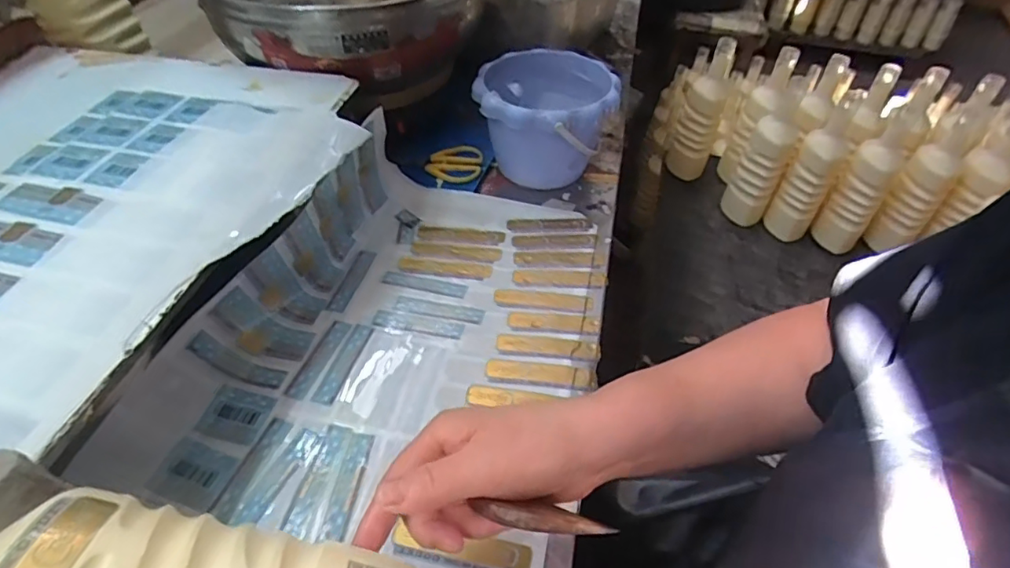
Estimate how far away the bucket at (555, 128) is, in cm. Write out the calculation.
Opposite edges: (471, 96), (621, 96)
Real size: about 16.8 cm
Size in the image = 621 - 471 = 150 px
Focal length: about 560 px
Distance = focal length * real size / size in the image = 560 * 16.8 / 150 = 62.7 cm
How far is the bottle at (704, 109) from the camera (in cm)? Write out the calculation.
Opposite edges: (723, 37), (678, 178)
Real size: about 27.6 cm
Size in the image = sqrt((723 - 678)^2 + (178 - 37)^2) = 148 px
Distance = focal length * real size / size in the image = 560 * 27.6 / 148 = 104.4 cm
